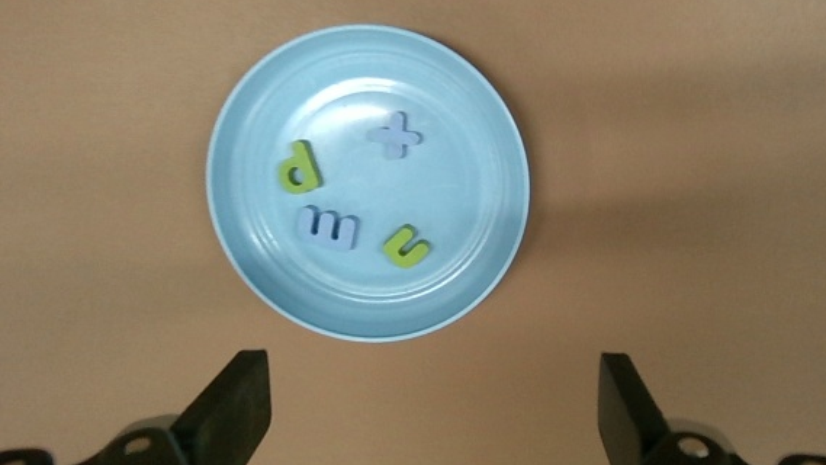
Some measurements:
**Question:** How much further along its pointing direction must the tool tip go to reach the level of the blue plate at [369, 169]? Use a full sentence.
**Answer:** Along where the gripper points, the separation between its tips and the blue plate at [369, 169] is 20.4 centimeters.

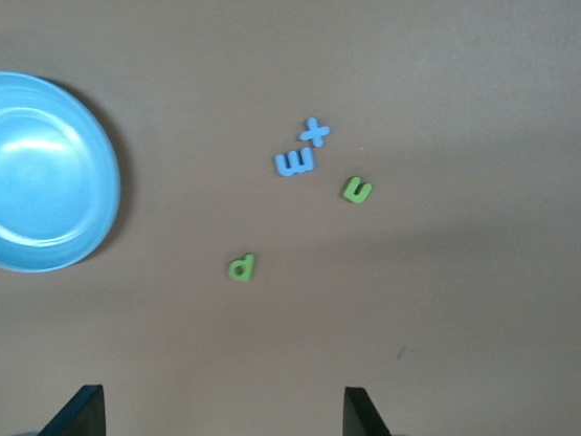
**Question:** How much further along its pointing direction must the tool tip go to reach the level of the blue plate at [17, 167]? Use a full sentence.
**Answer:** Along where the gripper points, the separation between its tips and the blue plate at [17, 167] is 26.8 centimeters.

